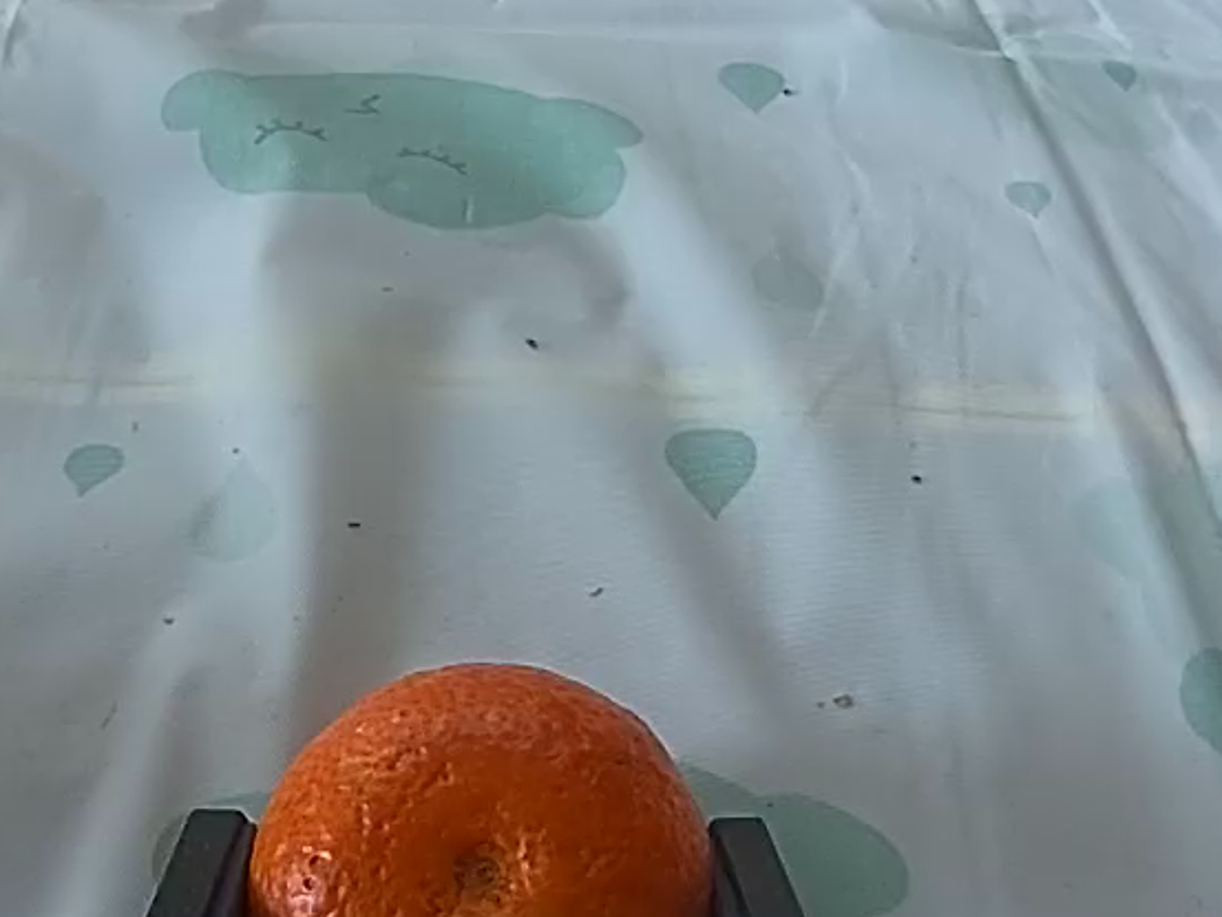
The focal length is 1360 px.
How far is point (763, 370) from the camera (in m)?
0.174
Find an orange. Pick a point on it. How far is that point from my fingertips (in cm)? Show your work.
Where the fingertips would meet: pixel (479, 872), depth ~ 12.9 cm
Orange: pixel (480, 862), depth ~ 10.1 cm
Ahead = object depth - fingertip depth = 10.1 - 12.9 = -2.8 cm
Right of the fingertips ~ 0.0 cm
Down from the fingertips ~ -0.9 cm
Straight-line distance = sqrt(ahead**2 + right**2 + down**2) = sqrt((-2.8)**2 + 0.0**2 + (-0.9)**2) = 2.9 cm
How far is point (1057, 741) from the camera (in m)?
0.139
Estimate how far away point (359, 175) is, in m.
0.199
